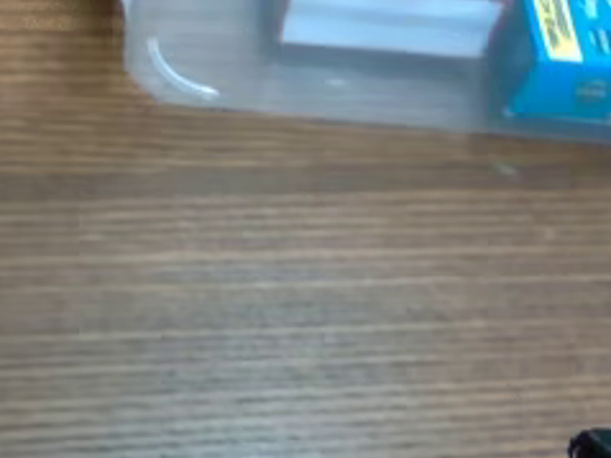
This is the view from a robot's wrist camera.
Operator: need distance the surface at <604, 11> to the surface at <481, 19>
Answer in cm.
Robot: about 4.1cm
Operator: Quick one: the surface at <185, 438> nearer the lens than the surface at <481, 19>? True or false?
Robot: true
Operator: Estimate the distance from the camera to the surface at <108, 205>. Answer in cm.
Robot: about 23.2cm
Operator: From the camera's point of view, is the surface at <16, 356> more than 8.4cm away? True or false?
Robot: true
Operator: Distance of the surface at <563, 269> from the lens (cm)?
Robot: about 25.8cm
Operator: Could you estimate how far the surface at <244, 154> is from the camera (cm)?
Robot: about 25.3cm
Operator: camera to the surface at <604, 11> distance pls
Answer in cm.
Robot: about 26.3cm
